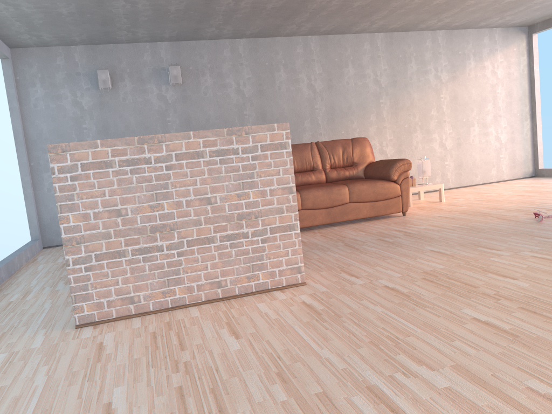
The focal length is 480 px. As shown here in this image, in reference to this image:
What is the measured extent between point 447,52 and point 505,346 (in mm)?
6479

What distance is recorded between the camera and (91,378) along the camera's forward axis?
2064mm

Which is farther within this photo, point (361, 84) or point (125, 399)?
point (361, 84)

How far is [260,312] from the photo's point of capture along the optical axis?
268cm

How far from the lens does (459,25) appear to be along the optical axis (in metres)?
7.18

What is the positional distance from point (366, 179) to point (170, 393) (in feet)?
13.5

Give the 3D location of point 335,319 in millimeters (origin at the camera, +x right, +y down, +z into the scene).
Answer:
(305, 576, 2448)

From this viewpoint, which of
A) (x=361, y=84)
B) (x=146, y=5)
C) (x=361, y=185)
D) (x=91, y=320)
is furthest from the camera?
(x=361, y=84)

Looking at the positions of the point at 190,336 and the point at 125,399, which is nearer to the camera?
the point at 125,399

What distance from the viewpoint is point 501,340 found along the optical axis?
199cm

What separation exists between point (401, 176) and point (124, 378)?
410cm

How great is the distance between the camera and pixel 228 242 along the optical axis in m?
2.97

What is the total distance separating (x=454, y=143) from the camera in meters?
7.59

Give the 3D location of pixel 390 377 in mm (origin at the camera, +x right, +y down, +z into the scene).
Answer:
(426, 636, 1788)

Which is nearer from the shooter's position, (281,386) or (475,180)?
(281,386)

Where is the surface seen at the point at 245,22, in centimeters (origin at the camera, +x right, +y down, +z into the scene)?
(-37, -222, 575)

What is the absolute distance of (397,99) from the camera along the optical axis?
23.8 ft

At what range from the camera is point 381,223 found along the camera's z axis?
203 inches

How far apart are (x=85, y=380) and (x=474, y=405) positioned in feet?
5.05

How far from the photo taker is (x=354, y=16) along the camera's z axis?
19.8ft

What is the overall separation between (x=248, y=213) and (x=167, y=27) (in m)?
3.56

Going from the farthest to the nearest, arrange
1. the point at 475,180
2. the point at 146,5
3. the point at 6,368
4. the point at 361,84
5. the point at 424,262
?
the point at 475,180 > the point at 361,84 > the point at 146,5 > the point at 424,262 > the point at 6,368

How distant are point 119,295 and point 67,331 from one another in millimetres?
338
